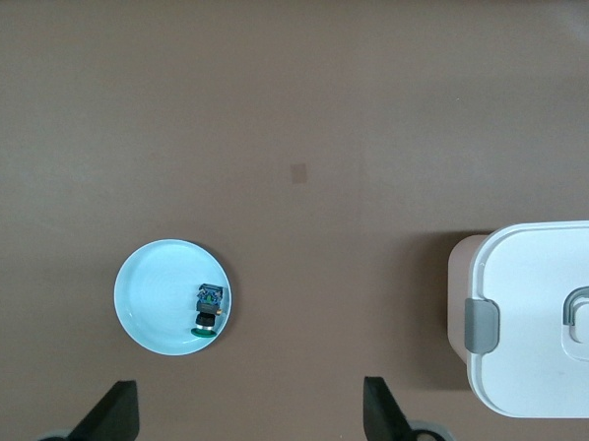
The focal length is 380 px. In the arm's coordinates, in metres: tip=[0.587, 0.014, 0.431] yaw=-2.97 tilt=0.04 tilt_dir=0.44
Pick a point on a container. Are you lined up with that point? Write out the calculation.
Container: pixel (535, 324)
Spot straight below the gripper: (281, 252)
Error right in the picture ≈ 0.303 m
Error up in the picture ≈ -0.071 m
Picture right, in the arm's axes = (cos(yaw), sin(yaw)) = (cos(-2.97), sin(-2.97)) = (-0.985, -0.171)
Picture up, in the arm's axes = (-sin(yaw), cos(yaw)) = (0.171, -0.985)
Move = error right × picture right + error up × picture up = 0.303 × (-0.985, -0.171) + (-0.071) × (0.171, -0.985) = (-0.311, 0.018) m
Target = tip + move = (0.587, 0.014) + (-0.311, 0.018) = (0.276, 0.032) m
Distance to move = √((-0.311)² + 0.018²) = 0.312 m
Lined up (within 0.02 m)? 0.312 ≥ 0.02, so no
